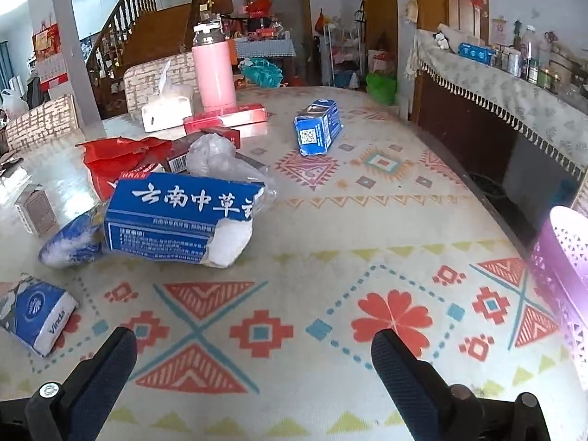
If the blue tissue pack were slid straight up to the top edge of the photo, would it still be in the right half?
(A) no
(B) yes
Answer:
A
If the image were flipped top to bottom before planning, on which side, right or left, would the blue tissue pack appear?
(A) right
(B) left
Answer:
B
